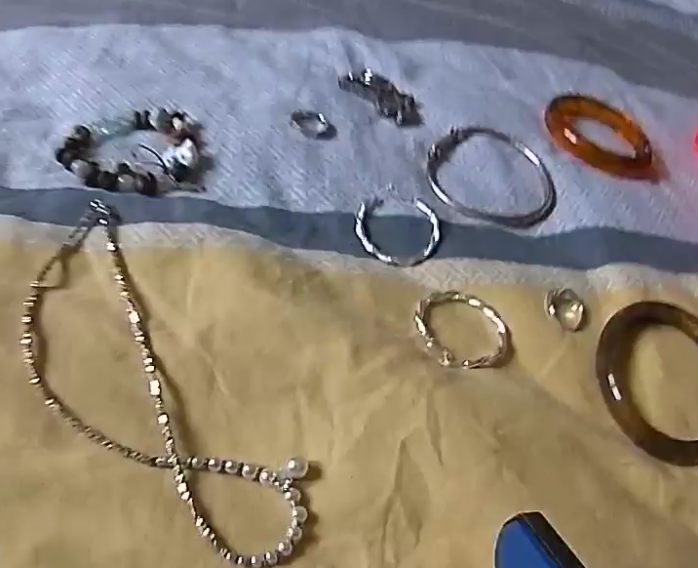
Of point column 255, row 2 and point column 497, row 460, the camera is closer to point column 497, row 460.
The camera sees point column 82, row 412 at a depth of 19.1 cm.
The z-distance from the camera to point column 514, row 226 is 29.0 cm.
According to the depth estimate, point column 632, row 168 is 33.2 cm from the camera.
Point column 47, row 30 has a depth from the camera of 36.1 cm.
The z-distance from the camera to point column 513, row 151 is 32.9 cm.
